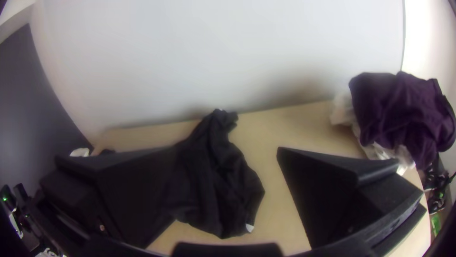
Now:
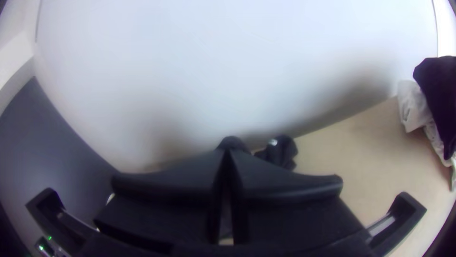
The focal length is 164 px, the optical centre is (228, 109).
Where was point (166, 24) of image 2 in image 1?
[163, 7]
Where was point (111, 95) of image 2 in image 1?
[99, 54]
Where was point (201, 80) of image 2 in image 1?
[177, 56]
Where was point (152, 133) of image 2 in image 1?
[125, 95]
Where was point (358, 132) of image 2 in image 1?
[289, 118]
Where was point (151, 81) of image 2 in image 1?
[138, 48]
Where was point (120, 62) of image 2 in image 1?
[118, 27]
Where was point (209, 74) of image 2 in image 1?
[184, 53]
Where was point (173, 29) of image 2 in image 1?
[167, 12]
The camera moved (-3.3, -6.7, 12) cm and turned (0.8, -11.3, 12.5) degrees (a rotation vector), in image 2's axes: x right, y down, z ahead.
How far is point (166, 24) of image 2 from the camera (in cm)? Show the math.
Same point in image 1: (163, 7)
Lens distortion: too large to triangulate
Estimated depth ≈ 36.7 cm
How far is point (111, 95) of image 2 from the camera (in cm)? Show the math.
Same point in image 1: (99, 54)
Lens distortion: too large to triangulate
Estimated depth ≈ 57.6 cm
